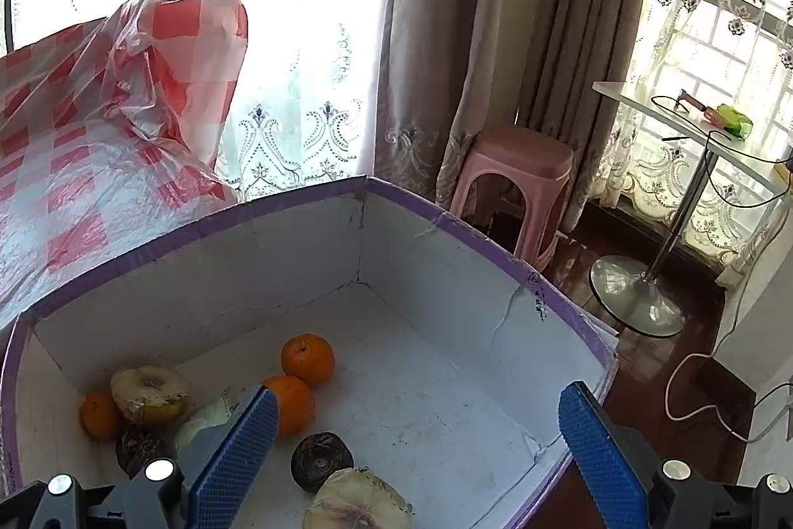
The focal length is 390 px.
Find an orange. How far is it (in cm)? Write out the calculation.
Location: (309, 358)
Edge pixels: (284, 345), (333, 371)
Span in pixels = √((333 - 284)² + (371 - 345)²) = 55 px
Real span ≈ 4.1 cm
Distance from the camera = focal length · real span / span in pixels = 390 · 4.1 / 55 = 29.1 cm
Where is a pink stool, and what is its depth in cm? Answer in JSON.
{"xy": [536, 162], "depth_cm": 97.9}
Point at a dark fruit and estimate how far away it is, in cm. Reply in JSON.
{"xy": [323, 453], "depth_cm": 22.2}
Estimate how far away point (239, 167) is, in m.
1.008
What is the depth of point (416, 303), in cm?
33.1
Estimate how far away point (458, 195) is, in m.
1.146
